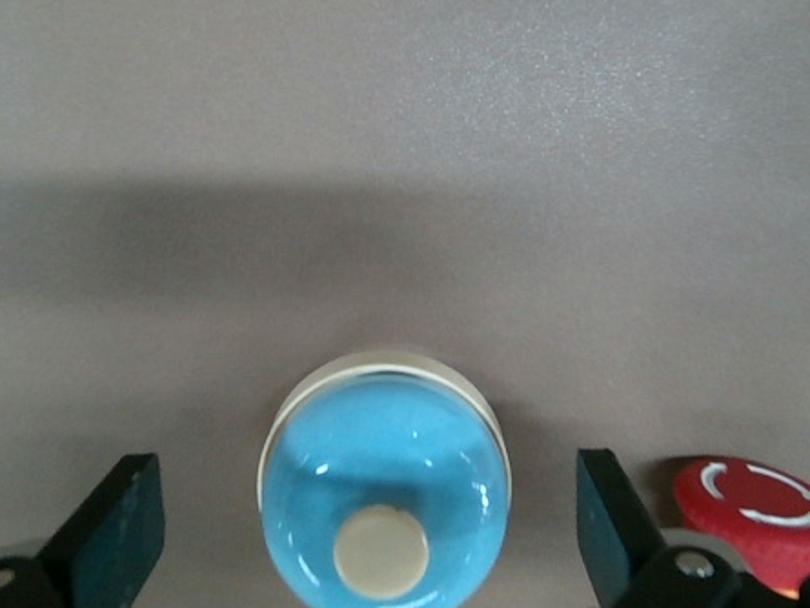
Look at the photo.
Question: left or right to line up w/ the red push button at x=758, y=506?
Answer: right

